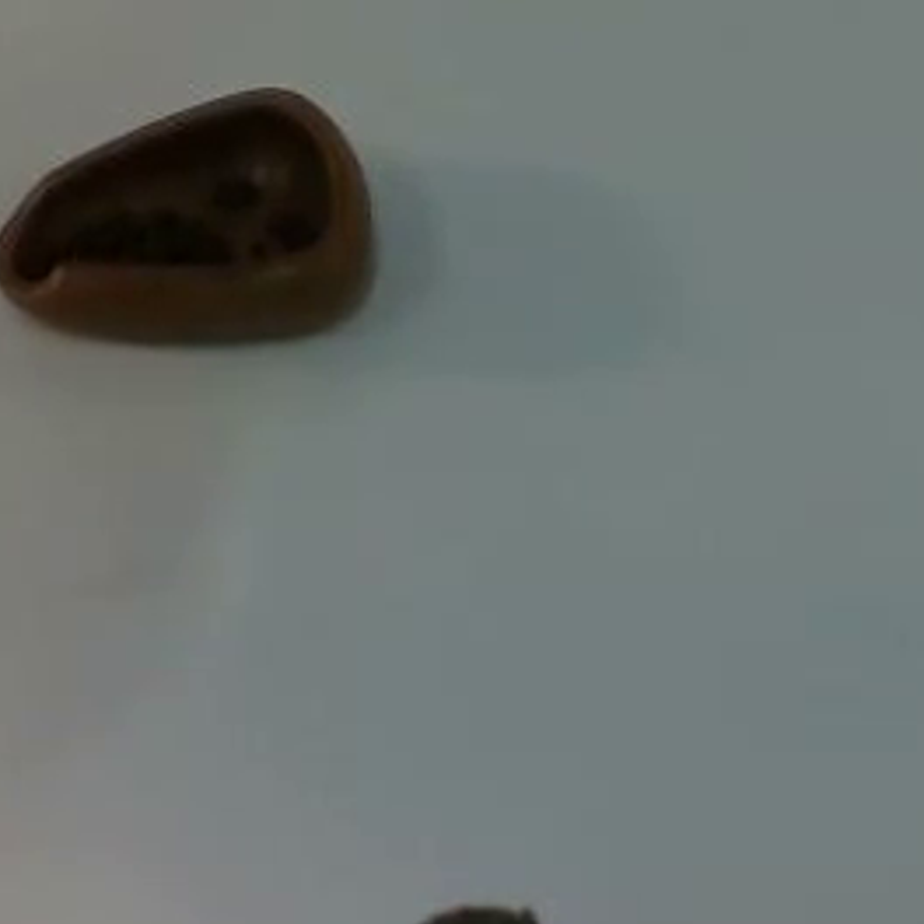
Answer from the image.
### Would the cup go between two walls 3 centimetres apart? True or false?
False.

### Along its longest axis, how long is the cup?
Estimated 9.0 centimetres.

